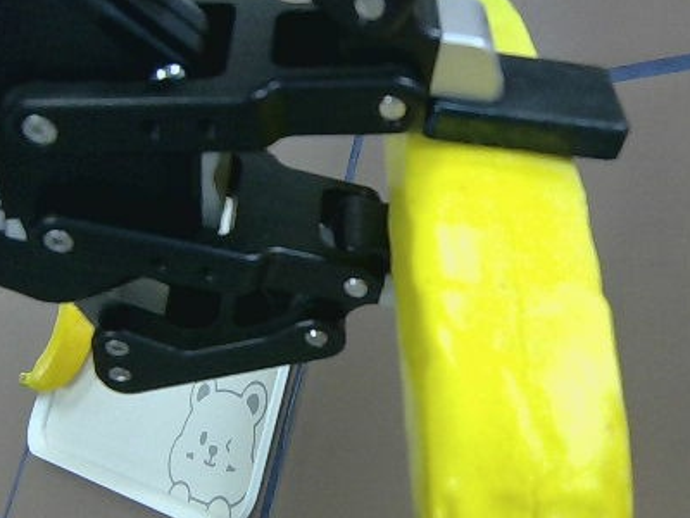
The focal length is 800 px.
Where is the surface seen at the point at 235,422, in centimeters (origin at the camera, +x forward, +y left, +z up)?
(59.8, 8.1, -12.1)

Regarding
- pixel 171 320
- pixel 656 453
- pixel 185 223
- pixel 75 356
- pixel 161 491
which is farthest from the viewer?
pixel 75 356

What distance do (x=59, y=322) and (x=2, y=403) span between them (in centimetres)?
18.8

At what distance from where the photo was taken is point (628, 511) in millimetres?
108

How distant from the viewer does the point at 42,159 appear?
0.468ft

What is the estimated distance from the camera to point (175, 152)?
5.47 inches

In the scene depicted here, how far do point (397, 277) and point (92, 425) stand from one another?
67.7 cm

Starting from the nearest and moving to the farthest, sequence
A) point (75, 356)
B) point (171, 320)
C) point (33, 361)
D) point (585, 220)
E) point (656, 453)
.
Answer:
point (585, 220) → point (171, 320) → point (656, 453) → point (75, 356) → point (33, 361)

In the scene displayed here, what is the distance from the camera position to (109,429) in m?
0.728

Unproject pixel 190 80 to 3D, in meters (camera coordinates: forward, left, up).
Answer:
(0.131, 0.025, 0.029)

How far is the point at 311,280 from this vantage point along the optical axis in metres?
0.163

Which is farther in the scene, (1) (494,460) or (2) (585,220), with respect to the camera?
(2) (585,220)

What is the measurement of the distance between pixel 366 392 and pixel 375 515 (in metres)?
0.077

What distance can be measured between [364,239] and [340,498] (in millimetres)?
369

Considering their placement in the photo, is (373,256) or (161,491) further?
(161,491)

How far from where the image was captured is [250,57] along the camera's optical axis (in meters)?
0.134

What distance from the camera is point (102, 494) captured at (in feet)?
2.303

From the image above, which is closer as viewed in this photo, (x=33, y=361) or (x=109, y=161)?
(x=109, y=161)

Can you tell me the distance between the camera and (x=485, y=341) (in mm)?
117

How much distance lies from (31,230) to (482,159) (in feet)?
0.278

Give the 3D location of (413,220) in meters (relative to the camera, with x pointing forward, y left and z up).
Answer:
(0.130, -0.011, 0.006)

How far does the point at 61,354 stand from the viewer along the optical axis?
0.785 m

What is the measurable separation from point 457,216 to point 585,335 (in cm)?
2.8
